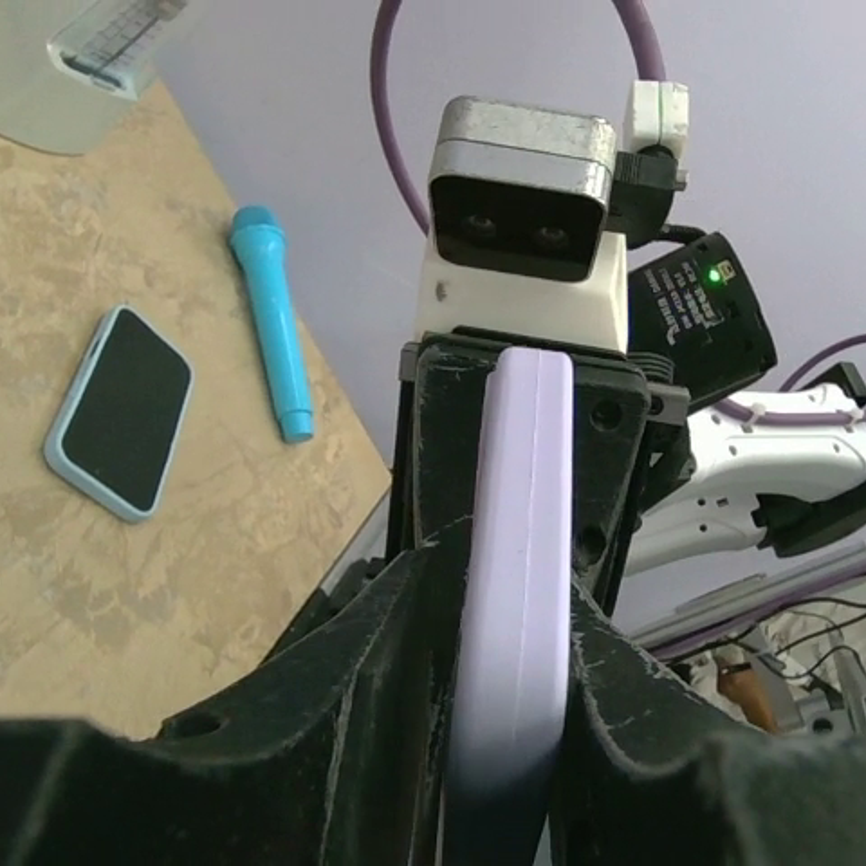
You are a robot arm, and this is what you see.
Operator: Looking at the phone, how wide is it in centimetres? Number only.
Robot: 7.7
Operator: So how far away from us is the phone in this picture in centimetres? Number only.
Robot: 47.0
